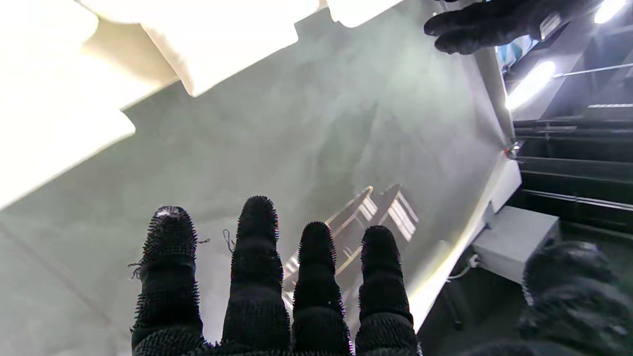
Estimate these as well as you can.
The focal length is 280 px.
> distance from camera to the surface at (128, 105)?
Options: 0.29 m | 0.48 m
0.48 m
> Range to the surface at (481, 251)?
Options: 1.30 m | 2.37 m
2.37 m
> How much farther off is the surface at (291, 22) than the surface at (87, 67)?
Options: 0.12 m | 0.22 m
0.22 m
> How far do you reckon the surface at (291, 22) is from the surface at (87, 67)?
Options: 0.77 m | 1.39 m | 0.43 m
0.43 m
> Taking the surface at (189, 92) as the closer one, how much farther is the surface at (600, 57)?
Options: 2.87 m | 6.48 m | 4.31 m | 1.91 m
2.87 m
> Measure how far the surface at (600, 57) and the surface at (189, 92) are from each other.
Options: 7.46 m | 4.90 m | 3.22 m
4.90 m
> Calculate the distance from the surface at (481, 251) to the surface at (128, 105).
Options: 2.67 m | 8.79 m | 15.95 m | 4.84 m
2.67 m
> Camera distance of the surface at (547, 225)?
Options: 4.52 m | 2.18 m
2.18 m
